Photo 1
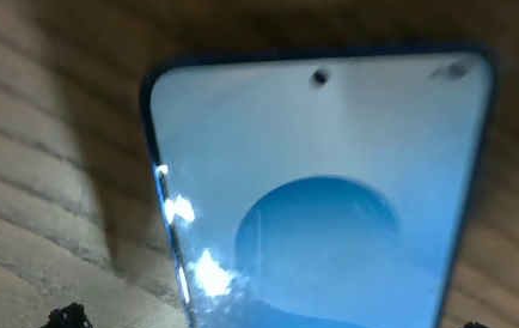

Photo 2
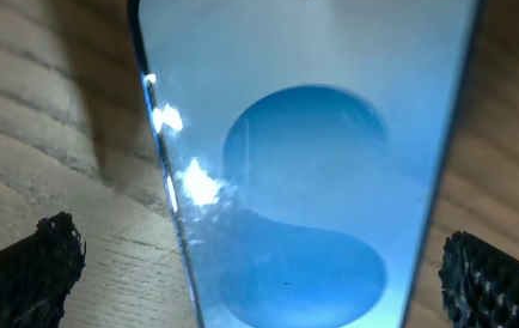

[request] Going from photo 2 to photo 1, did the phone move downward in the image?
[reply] yes
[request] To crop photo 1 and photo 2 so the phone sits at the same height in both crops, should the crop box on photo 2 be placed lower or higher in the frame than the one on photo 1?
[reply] higher
